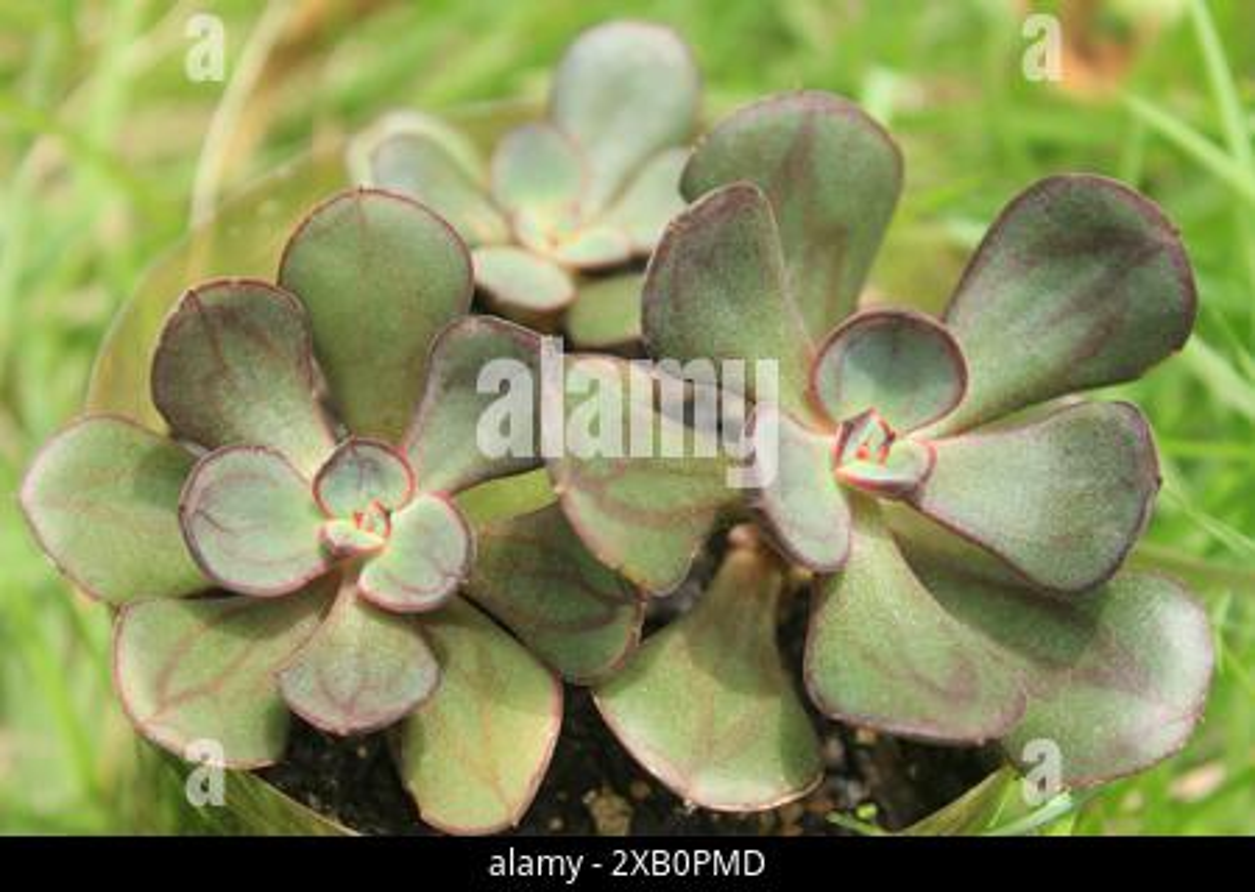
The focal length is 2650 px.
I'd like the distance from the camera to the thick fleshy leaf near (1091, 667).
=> 43.1 centimetres.
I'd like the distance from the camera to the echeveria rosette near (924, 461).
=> 43.6 centimetres.
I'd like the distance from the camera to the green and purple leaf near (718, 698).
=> 43.0 centimetres.
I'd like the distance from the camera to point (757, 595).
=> 45.2 centimetres.
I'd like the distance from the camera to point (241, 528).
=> 42.5 centimetres.
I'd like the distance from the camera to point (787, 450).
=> 42.5 centimetres.
